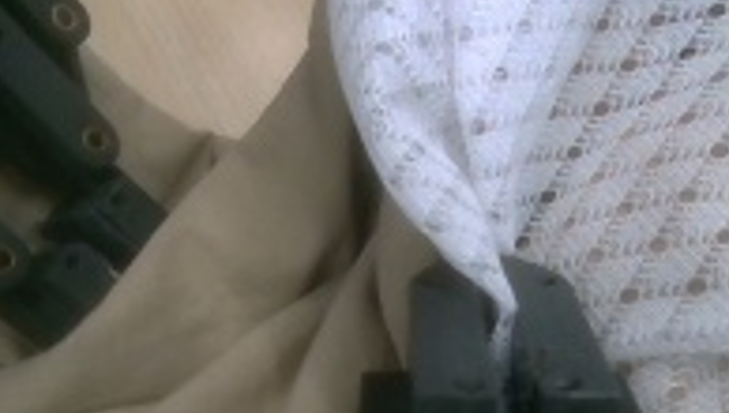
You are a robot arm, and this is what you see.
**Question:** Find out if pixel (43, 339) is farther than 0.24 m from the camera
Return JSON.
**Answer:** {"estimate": false}

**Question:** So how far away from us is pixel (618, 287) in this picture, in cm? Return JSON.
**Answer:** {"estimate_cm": 13.6}

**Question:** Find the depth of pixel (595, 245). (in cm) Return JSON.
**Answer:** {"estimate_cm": 13.8}

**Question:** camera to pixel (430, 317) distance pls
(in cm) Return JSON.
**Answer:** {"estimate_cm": 9.2}

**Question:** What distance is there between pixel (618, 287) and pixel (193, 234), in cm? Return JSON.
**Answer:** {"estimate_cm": 8.1}

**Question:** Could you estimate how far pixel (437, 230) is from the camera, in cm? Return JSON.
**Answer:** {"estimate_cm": 9.6}

